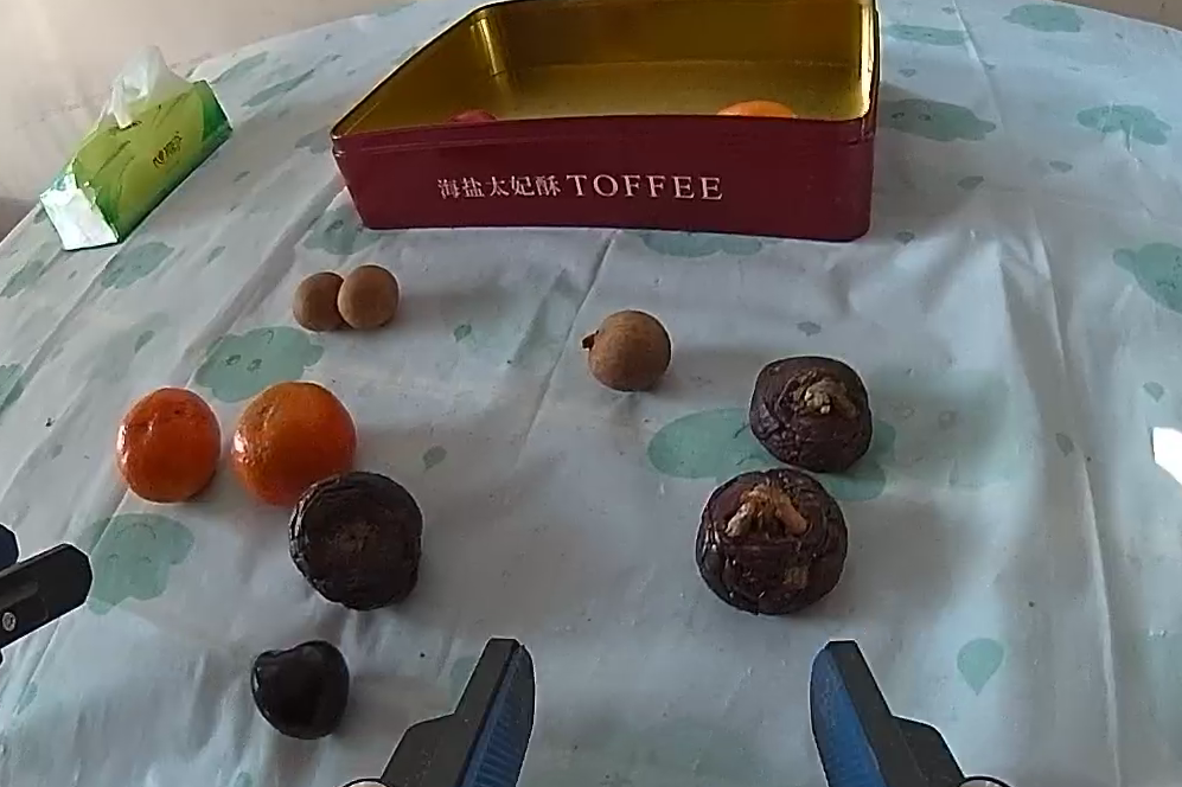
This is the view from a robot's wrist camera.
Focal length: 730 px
If the robot grabbed the small dark fruit at (x=770, y=546) when it meant to grab the tissue pack, did it err to the left or right?
1: left
2: right
2: right
Would a depth camera at this viewpoint give the tissue pack a greater depth reading than the small dark fruit at (x=770, y=546)?
1: yes
2: no
1: yes
If they were exactly equal in size, which would fill less of the frame: the tissue pack or the small dark fruit at (x=770, y=546)?
1: the small dark fruit
2: the tissue pack
2: the tissue pack
Suppose a coordinate system puts the small dark fruit at (x=770, y=546) at a higher x than the tissue pack. Toward which image side, left or right, does x increase?
1: left
2: right
2: right
